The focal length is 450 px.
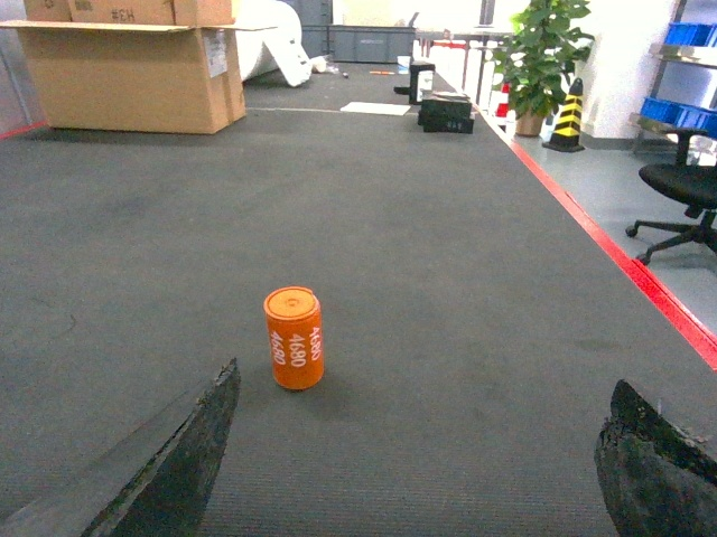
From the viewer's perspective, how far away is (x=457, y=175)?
92.8 centimetres

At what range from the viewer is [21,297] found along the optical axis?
506mm

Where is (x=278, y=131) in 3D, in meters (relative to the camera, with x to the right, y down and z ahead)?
(-0.239, -0.399, 1.210)

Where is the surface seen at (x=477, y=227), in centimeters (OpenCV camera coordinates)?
(17.4, -8.1, 70.7)

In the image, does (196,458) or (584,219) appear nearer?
(196,458)

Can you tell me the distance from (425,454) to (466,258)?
0.33 m

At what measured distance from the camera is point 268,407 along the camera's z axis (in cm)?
37.7

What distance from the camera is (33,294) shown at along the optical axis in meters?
0.51

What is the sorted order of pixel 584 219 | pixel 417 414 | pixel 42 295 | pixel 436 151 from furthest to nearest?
pixel 436 151 → pixel 584 219 → pixel 42 295 → pixel 417 414

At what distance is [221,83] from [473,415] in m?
1.13

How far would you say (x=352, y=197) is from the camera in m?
0.81

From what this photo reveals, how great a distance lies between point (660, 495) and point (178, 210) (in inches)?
29.99

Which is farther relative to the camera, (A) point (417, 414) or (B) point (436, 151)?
(B) point (436, 151)

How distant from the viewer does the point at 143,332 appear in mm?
456

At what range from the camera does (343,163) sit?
97.0 cm

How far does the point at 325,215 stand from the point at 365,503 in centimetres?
49.7

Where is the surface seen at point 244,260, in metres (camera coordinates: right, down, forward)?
(-0.161, -0.025, 0.592)

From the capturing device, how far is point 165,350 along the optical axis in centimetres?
43.3

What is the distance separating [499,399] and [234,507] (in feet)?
0.75

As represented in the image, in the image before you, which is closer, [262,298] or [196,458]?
[196,458]

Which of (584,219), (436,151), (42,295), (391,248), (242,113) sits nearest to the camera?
(42,295)

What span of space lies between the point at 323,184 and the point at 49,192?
48.4 cm

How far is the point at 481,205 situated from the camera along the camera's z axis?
790 millimetres
